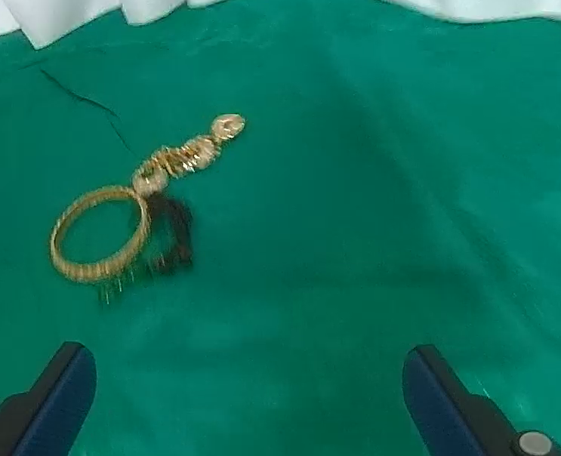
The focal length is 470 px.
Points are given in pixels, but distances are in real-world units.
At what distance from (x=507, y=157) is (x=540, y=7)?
0.20 metres

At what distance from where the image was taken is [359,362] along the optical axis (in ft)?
0.64

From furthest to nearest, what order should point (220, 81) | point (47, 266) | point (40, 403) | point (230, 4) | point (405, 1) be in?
point (230, 4), point (405, 1), point (220, 81), point (47, 266), point (40, 403)

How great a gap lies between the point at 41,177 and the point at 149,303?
0.16 m

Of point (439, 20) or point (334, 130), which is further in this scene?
point (439, 20)

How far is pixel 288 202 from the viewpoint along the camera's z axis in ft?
0.84

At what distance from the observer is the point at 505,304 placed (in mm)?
197

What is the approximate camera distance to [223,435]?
18.5cm

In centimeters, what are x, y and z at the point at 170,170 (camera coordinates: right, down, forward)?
(-7.0, -3.6, 28.7)

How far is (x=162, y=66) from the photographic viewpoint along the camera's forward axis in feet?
1.22

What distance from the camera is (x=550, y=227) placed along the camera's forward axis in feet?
0.71

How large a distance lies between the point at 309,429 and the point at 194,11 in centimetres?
39.7

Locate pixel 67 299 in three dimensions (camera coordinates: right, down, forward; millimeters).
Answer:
(-121, 42, 243)

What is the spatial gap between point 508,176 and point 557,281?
0.07 m

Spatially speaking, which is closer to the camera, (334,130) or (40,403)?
(40,403)

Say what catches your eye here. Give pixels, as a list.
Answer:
- bangle (101, 238)

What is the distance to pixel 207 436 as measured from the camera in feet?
0.61

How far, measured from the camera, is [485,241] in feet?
0.71
